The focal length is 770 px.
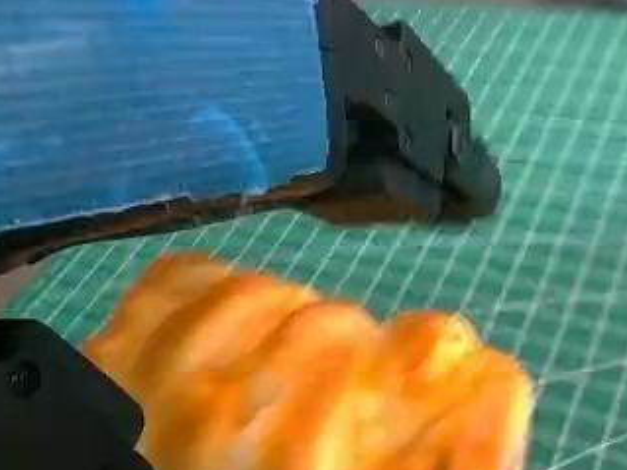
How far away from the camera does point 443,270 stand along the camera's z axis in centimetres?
23.3

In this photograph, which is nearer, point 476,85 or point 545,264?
point 545,264

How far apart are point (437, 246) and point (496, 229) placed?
1.9cm

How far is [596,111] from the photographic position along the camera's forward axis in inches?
10.86

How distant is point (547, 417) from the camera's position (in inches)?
7.39

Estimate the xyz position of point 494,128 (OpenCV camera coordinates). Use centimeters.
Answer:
(6.5, -3.8, 28.0)

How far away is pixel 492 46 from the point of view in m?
0.321

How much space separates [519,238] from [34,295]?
0.162 m

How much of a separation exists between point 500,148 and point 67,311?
15.7 centimetres

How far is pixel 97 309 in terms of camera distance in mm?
253

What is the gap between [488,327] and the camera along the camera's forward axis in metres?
0.213

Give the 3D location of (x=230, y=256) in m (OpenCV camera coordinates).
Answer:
(-0.027, 0.008, 0.257)

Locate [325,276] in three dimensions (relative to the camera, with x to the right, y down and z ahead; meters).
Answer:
(0.004, 0.013, 0.241)

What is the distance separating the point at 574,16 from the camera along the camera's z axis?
0.326 m

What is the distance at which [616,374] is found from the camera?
0.633 ft

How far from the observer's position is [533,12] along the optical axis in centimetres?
33.3

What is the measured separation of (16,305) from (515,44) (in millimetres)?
216

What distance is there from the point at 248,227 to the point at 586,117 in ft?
0.409

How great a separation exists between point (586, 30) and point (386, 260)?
5.77 inches
